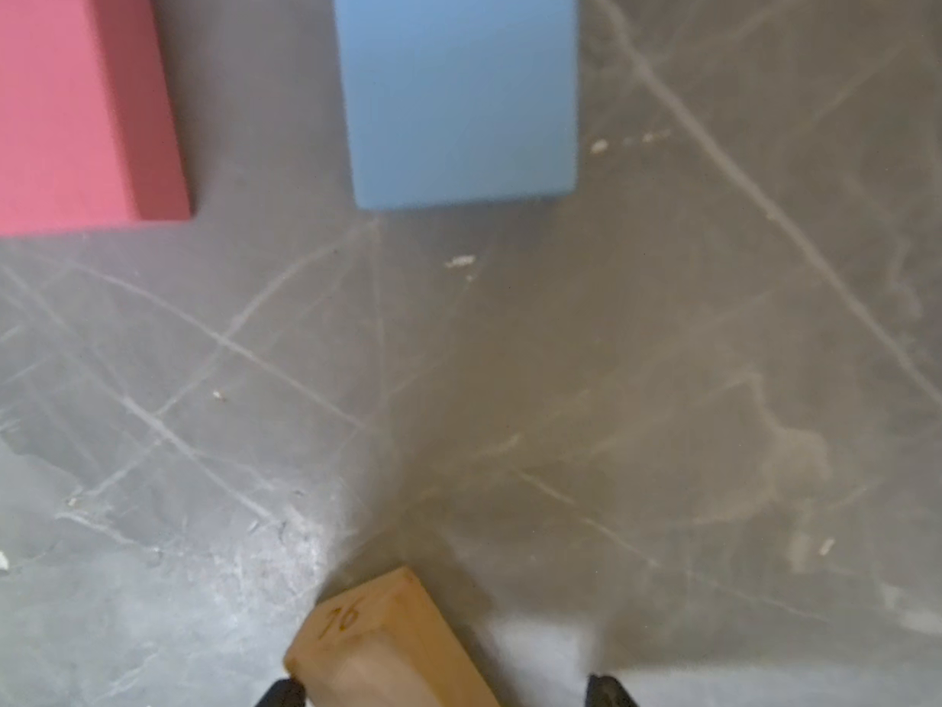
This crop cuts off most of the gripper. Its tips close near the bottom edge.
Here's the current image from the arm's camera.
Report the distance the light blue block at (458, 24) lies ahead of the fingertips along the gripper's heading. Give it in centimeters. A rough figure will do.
1 cm
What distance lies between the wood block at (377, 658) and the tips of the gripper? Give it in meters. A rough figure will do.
0.02 m
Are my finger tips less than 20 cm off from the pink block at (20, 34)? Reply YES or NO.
YES
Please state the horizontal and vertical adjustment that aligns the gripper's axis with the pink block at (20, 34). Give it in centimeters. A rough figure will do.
left by 5 cm, up by 10 cm
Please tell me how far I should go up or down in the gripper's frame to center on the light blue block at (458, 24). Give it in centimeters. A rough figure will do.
up by 10 cm
